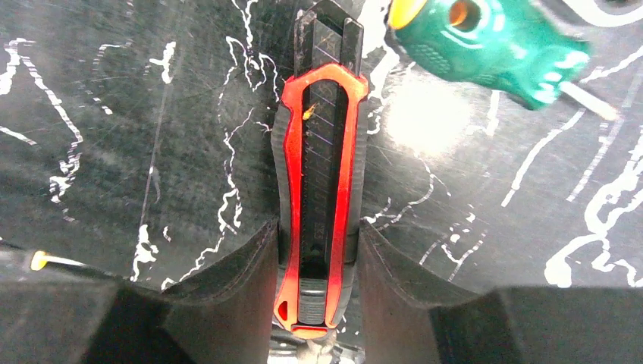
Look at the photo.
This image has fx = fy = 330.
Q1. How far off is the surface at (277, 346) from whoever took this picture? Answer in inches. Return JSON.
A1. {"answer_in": 8.3}

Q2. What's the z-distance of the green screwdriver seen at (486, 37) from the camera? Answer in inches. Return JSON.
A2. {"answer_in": 3.5}

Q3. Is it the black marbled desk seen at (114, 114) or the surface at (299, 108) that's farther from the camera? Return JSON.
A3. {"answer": "black marbled desk seen at (114, 114)"}

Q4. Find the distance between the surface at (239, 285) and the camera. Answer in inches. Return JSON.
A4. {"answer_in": 3.1}

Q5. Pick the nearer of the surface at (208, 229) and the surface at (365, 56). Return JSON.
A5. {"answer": "surface at (365, 56)"}

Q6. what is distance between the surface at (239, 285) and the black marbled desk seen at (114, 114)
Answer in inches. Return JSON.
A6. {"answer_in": 4.2}

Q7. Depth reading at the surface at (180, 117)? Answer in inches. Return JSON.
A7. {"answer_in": 5.5}

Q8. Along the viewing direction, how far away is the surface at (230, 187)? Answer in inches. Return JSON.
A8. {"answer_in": 6.2}

